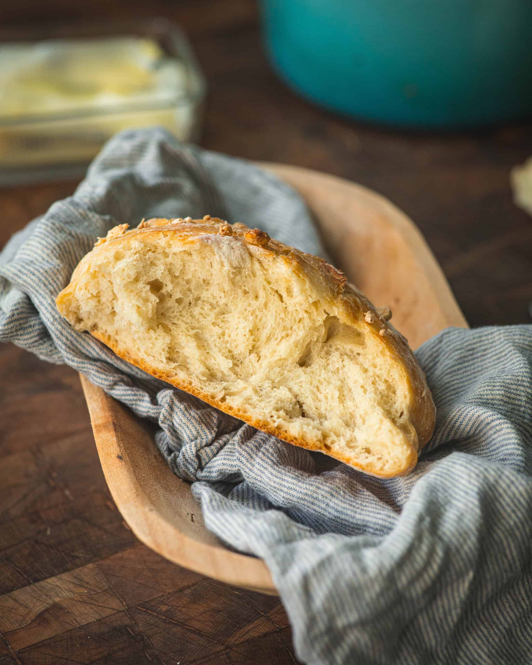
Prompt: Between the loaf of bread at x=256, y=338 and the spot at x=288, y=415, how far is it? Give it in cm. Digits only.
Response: 3.8

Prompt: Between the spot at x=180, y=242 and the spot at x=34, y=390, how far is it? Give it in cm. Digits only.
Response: 16.0

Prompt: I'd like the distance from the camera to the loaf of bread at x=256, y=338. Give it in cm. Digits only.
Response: 44.9

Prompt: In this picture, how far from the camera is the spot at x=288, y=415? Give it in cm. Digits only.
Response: 43.6

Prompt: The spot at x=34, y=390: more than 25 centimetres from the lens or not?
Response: Yep

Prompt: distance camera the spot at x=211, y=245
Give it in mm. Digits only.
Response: 434

